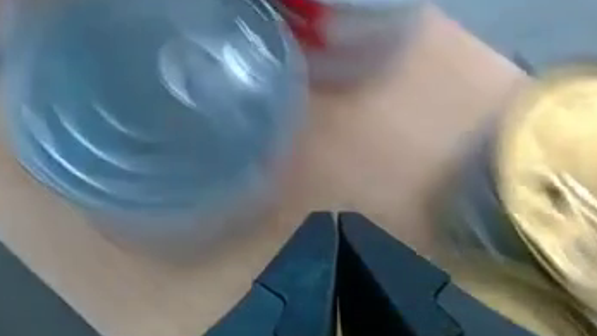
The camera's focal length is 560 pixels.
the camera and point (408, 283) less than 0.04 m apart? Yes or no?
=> no
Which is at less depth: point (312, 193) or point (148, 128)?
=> point (148, 128)
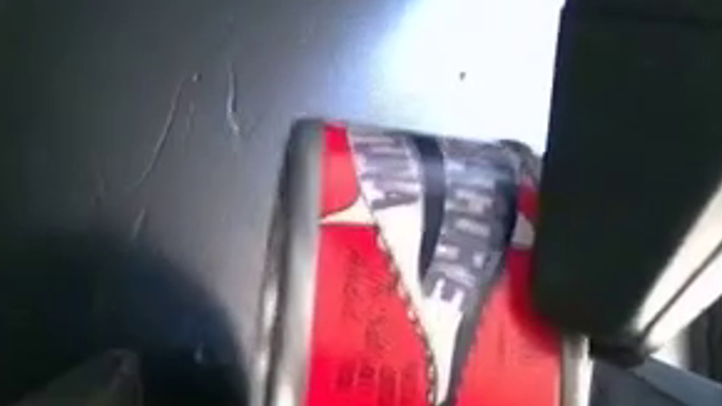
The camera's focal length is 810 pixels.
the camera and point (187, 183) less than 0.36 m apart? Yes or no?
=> yes
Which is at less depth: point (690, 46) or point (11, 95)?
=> point (690, 46)
